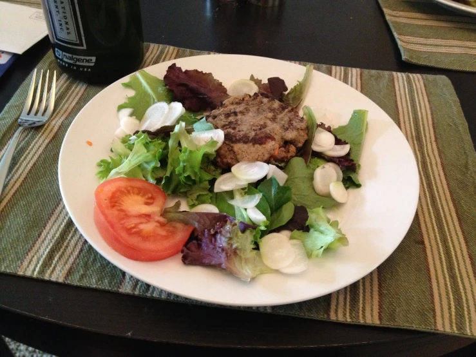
the grilled meat patty depth value: 44 centimetres.
lens-to-tomato slice distance: 38 centimetres.
the surface at (265, 214) range from camera: 39 centimetres.
range to the surface at (473, 306): 38 centimetres.
lens-to-surface at (286, 179) distance: 43 centimetres.
the surface at (78, 183) depth from viewpoint: 40 centimetres.
